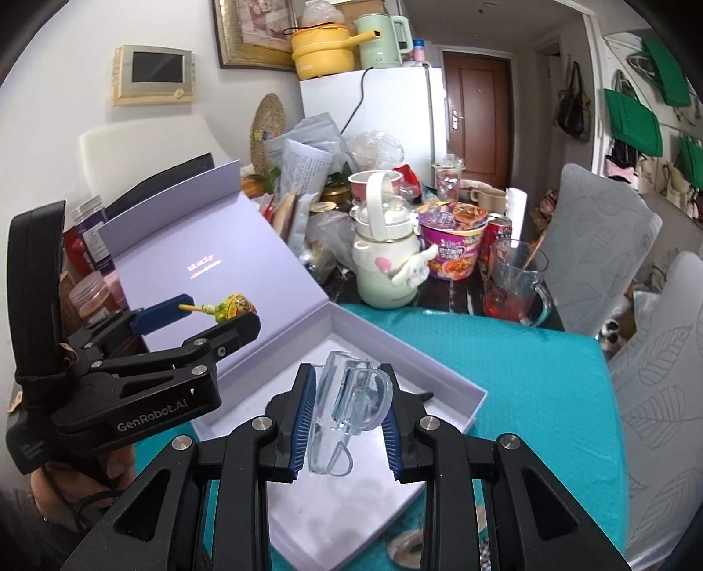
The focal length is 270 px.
Q: Is it point (x=507, y=95) or point (x=173, y=187) that's farther from the camera?
A: Point (x=507, y=95).
Q: Would you say point (x=216, y=121) is behind point (x=281, y=217), depth-wise, from the camera's view? Reply YES or NO.
A: YES.
Q: From the camera, how far is point (x=172, y=161)? Answer in millimeters.
A: Around 443 mm.
Q: Which is farther out, point (x=238, y=274) or point (x=416, y=169)?
A: Point (x=416, y=169).
Q: Distance of point (x=172, y=161) relative to point (x=173, y=187)? Answer in millimeters.
A: Around 273 mm.
